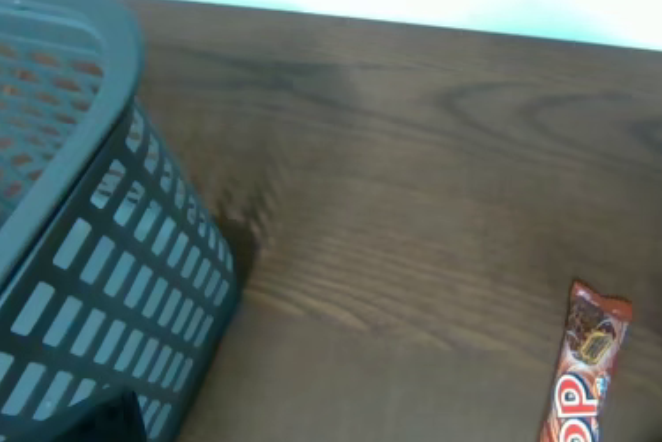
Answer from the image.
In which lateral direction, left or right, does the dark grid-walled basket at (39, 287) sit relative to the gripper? Left
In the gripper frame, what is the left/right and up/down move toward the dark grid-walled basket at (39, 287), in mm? Left 180 mm, down 80 mm
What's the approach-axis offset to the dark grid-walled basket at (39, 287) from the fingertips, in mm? 162 mm
